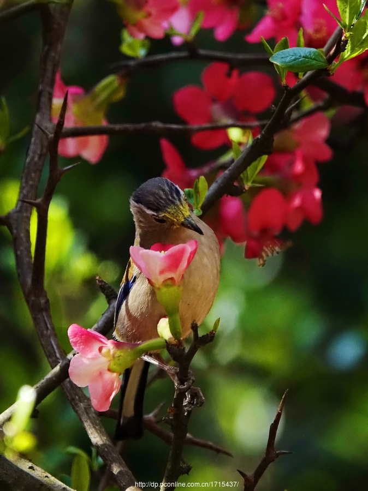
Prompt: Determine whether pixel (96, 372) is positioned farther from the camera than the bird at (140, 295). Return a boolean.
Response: False

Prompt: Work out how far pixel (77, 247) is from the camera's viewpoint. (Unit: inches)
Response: Estimated at 24.5 in.

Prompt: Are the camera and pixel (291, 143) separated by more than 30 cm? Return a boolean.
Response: True

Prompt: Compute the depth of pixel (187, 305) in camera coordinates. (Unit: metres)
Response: Pixel (187, 305) sits about 0.470 m away.

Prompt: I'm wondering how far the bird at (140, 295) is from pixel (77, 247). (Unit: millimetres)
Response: Somewhere around 142 mm.

